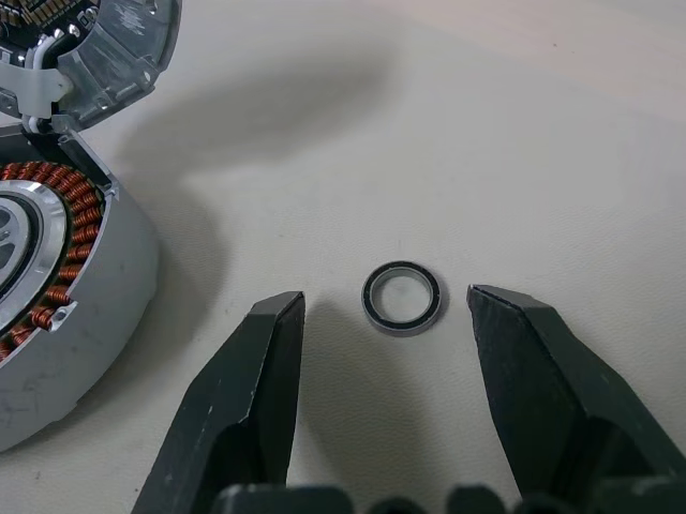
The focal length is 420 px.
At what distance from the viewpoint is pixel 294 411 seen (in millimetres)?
91

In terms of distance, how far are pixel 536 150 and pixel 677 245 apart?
1.78 inches

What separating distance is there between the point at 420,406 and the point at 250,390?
44 mm

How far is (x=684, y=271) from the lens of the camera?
101mm

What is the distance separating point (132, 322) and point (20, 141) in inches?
2.78

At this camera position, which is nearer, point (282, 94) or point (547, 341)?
point (547, 341)

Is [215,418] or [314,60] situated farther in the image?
[314,60]

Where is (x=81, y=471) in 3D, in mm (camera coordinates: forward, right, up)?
(95, -58, -50)

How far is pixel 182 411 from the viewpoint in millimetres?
63

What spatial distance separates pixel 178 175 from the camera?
0.14m

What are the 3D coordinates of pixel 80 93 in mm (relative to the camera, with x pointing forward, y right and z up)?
(115, -71, 44)

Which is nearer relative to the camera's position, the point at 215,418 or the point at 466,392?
the point at 215,418

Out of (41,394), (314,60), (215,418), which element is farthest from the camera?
(314,60)

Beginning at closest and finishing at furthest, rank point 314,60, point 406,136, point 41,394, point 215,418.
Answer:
point 215,418 < point 41,394 < point 406,136 < point 314,60

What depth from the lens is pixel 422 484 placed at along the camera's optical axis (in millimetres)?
84

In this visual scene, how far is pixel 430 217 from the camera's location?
0.395 ft

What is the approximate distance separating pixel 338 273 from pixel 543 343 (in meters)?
0.06

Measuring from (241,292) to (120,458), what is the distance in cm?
4.8

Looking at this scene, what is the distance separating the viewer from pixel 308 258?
0.12 m

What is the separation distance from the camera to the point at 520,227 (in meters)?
0.12

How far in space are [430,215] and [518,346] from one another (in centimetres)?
5.0

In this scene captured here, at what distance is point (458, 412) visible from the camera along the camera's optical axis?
90mm

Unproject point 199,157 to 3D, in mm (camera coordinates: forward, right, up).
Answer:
(146, -48, 34)
